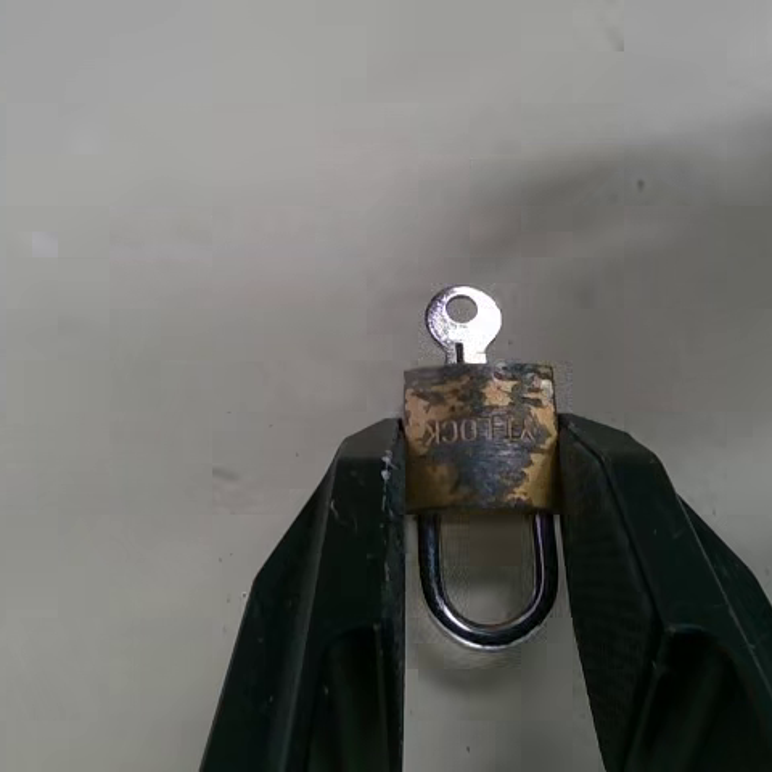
Input: Not the length, the width: how wide is the tarnished golden-brass padlock? (in cm) Just the number.
Output: 2.2
Input: What's the distance to the tarnished golden-brass padlock from the camera position? (in cm) Just the number.
Output: 9.2
